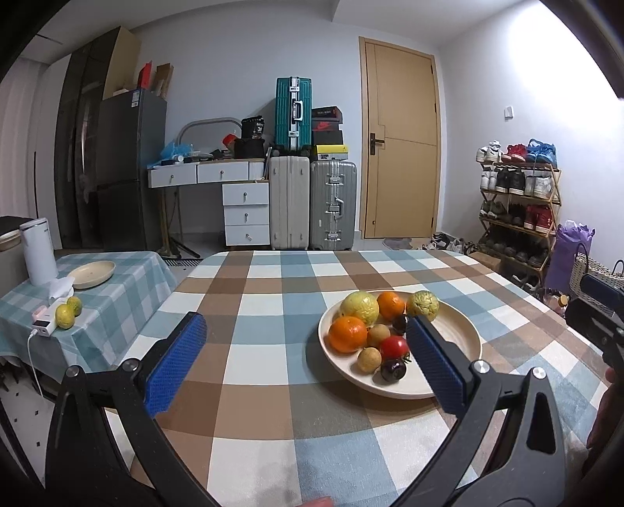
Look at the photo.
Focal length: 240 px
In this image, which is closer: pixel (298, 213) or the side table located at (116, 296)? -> The side table located at (116, 296), it seems.
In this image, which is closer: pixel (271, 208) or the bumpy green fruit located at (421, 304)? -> The bumpy green fruit located at (421, 304), it seems.
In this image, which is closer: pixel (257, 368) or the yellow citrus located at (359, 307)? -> Pixel (257, 368), it seems.
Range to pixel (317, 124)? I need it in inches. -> Estimated at 81.7 inches.
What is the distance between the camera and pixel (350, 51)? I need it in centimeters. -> Estimated at 217.1 centimeters.
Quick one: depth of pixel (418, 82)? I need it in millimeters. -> Roughly 2354 millimeters.
